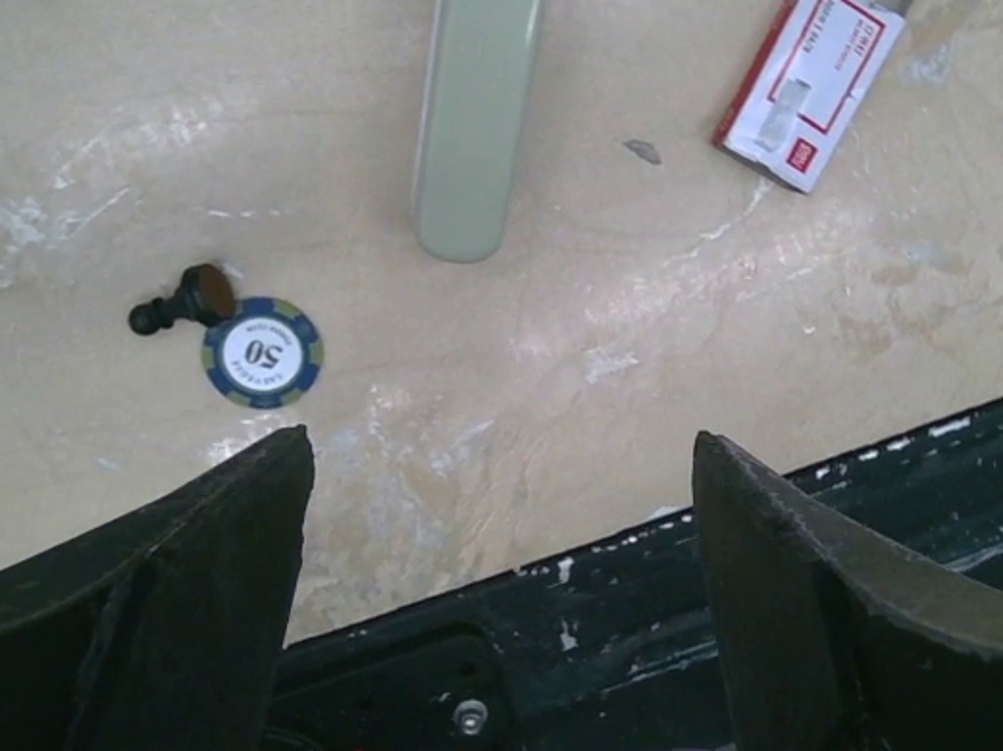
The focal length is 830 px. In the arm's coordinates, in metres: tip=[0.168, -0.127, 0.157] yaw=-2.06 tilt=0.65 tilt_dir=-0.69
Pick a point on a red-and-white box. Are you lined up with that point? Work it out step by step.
Red-and-white box: at (830, 35)
Where the gripper would land if lowered straight down: (454, 294)
Offset right in the picture: about 0.127 m
Offset up in the picture: about 0.090 m
Picture right, in the arm's axes = (cos(yaw), sin(yaw)) = (cos(-2.06), sin(-2.06)) = (-0.470, -0.883)
Picture up, in the arm's axes = (-sin(yaw), cos(yaw)) = (0.883, -0.470)
Move = offset right * picture right + offset up * picture up = 0.127 * (-0.470, -0.883) + 0.090 * (0.883, -0.470) = (0.020, -0.154) m
Goal = tip + move = (0.168, -0.127) + (0.020, -0.154) = (0.188, -0.281) m
Distance to move = sqrt(0.020^2 + (-0.154)^2) = 0.155 m
Lined up (within 0.02 m)? 0.155 >= 0.02, so no
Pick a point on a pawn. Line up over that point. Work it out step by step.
Pawn: at (201, 303)
Where the gripper would land if lowered straight down: (454, 294)
Offset right in the picture: about -0.081 m
Offset up in the picture: about 0.003 m
Picture right, in the arm's axes = (cos(yaw), sin(yaw)) = (cos(-2.06), sin(-2.06)) = (-0.470, -0.883)
Picture up, in the arm's axes = (-sin(yaw), cos(yaw)) = (0.883, -0.470)
Move = offset right * picture right + offset up * picture up = -0.081 * (-0.470, -0.883) + 0.003 * (0.883, -0.470) = (0.041, 0.070) m
Goal = tip + move = (0.168, -0.127) + (0.041, 0.070) = (0.209, -0.057) m
Distance to move = sqrt(0.041^2 + 0.070^2) = 0.081 m
Lined up to begin with (within 0.02 m)? 0.081 >= 0.02, so no
